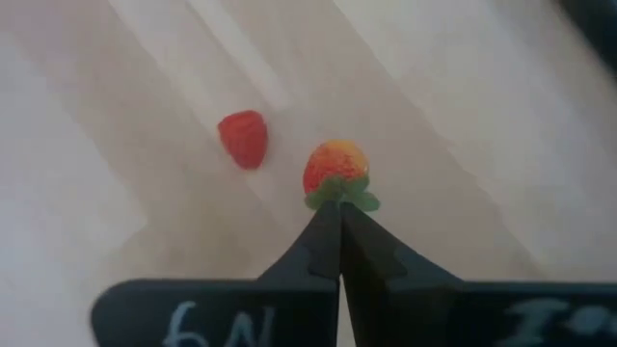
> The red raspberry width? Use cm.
2.1 cm.
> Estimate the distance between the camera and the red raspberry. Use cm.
14.2 cm.
